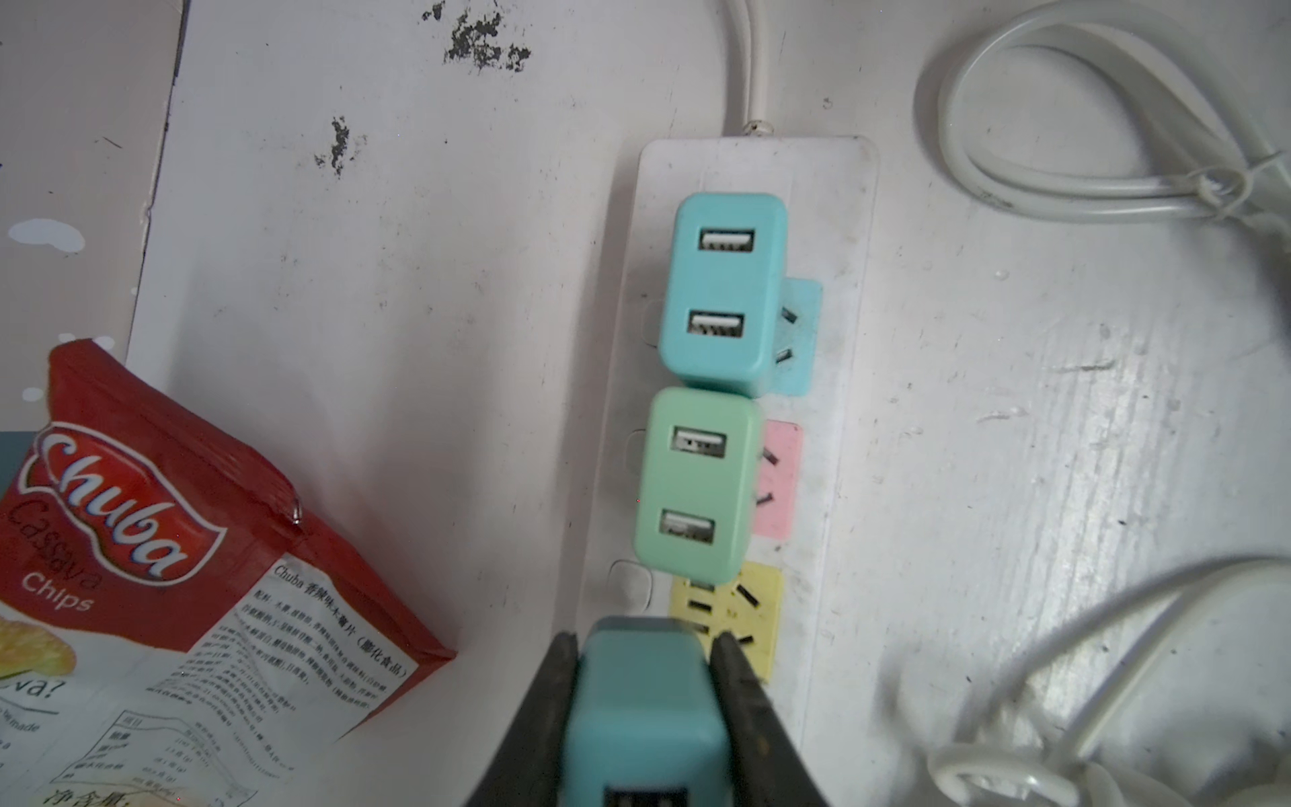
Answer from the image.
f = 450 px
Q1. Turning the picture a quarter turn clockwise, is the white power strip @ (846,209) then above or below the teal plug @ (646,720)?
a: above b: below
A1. b: below

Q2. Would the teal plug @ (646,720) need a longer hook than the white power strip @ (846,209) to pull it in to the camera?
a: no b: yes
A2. a: no

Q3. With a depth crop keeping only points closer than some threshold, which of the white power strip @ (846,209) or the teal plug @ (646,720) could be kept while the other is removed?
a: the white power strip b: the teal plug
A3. b: the teal plug

